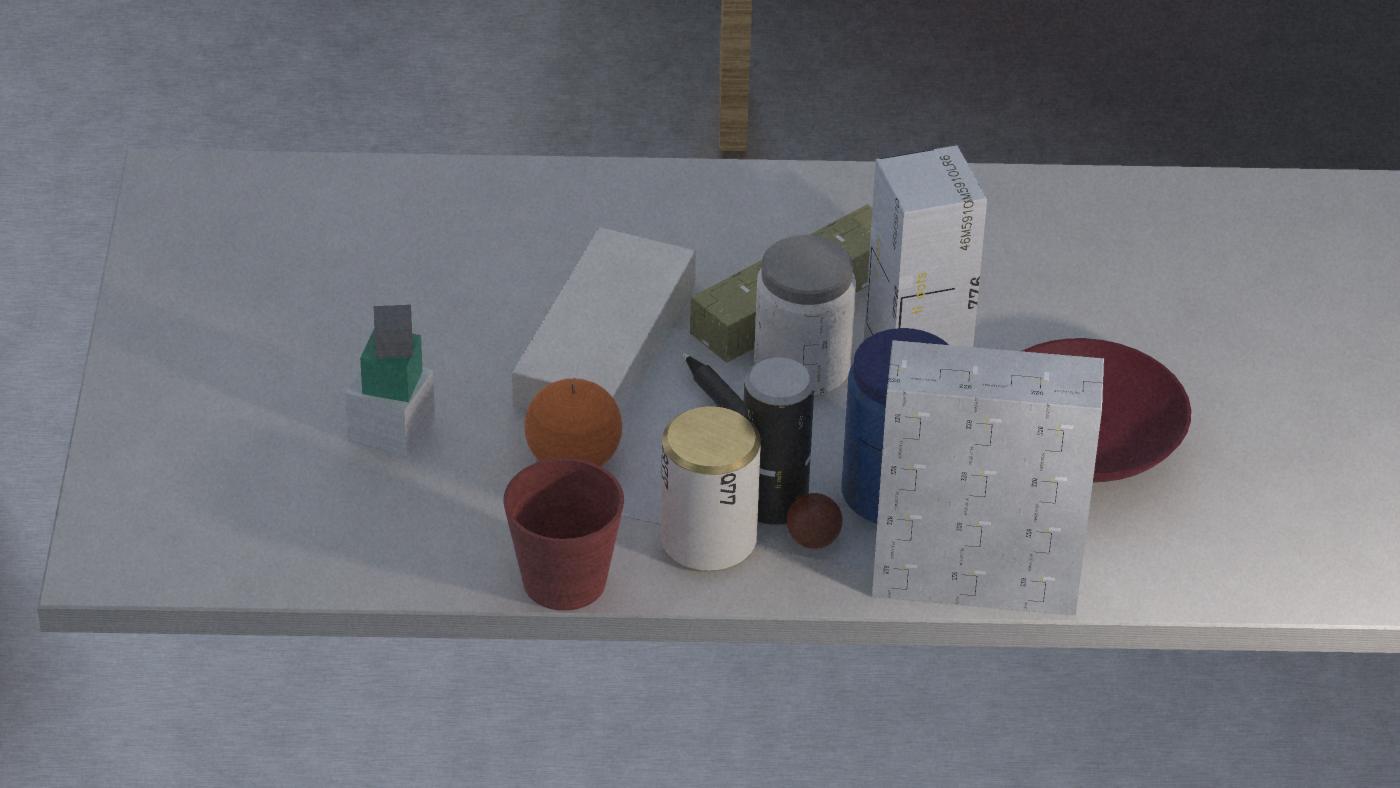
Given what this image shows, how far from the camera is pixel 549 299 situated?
2.969 metres

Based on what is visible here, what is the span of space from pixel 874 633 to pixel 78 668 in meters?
1.343

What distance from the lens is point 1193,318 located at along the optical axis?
2967 millimetres

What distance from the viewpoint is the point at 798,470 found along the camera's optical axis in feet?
8.983

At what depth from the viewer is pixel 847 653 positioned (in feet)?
12.569

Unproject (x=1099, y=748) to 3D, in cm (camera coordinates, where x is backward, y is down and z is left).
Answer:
(-373.7, 36.9, -41.6)

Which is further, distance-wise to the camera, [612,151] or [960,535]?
[612,151]

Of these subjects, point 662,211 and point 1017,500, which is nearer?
point 1017,500

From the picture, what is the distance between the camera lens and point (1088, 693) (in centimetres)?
379.5

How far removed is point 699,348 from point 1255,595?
1.654 feet

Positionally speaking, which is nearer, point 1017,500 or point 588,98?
point 1017,500

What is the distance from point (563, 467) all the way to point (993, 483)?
0.327 m

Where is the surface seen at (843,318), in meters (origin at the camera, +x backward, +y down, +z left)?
(-2.840, -0.060, -0.114)

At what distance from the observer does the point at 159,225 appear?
3.031 metres

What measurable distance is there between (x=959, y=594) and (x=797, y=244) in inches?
12.92

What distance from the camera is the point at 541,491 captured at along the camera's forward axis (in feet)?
8.890

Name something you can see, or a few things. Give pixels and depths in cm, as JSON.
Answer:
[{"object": "block", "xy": [390, 372], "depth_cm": 277.9}, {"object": "can", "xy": [709, 488], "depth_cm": 267.3}]

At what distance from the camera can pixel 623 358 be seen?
2.860 meters
